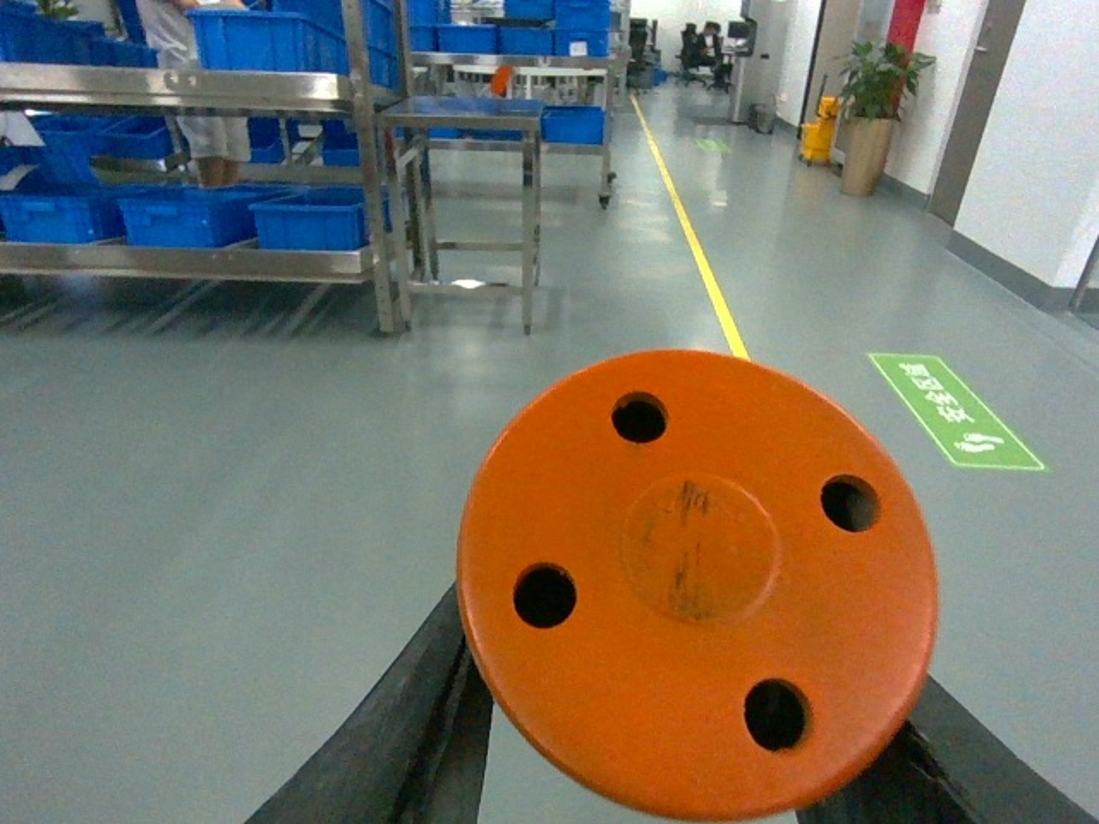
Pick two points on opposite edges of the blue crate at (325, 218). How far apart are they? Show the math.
True span: about 34.5 cm
Edges: (255, 218), (364, 218)
Span in pixels = 364 - 255 = 109 px
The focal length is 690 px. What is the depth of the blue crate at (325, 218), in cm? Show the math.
Depth = focal length * true span / span in pixels = 690 * 34.5 / 109 = 218.4 cm
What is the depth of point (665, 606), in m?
0.065
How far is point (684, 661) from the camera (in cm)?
6.4
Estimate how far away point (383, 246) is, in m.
2.363
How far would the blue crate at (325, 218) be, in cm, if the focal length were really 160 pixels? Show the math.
Depth = focal length * true span / span in pixels = 160 * 34.5 / 109 = 50.6 cm
